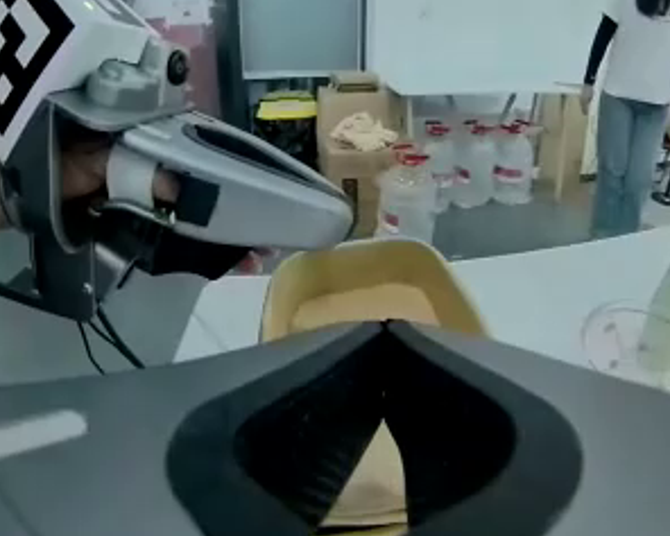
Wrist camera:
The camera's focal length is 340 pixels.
(1) What depth would a depth sensor at the camera report for the spot at pixel (x=105, y=362)?
Solution: Maybe 138cm.
(2) What distance is there between the spot at pixel (x=354, y=19) and the spot at pixel (x=105, y=362)?
Solution: That's roughly 252cm.
(3) which of the spot at pixel (x=245, y=3) and the spot at pixel (x=130, y=89) does the camera see from farther away
Solution: The spot at pixel (x=245, y=3), by depth.
(4) What distance separates the spot at pixel (x=354, y=19) from the camera?
Solution: It's roughly 202cm from the lens.
(5) Which is the far one, the spot at pixel (x=247, y=26) or the spot at pixel (x=578, y=301)?
Solution: It would be the spot at pixel (x=247, y=26).
(6) I want to know how far the spot at pixel (x=342, y=46) is from the camera.
Solution: The depth is 214cm.
(7) how far the spot at pixel (x=245, y=3) from the spot at pixel (x=578, y=301)
Solution: approx 261cm
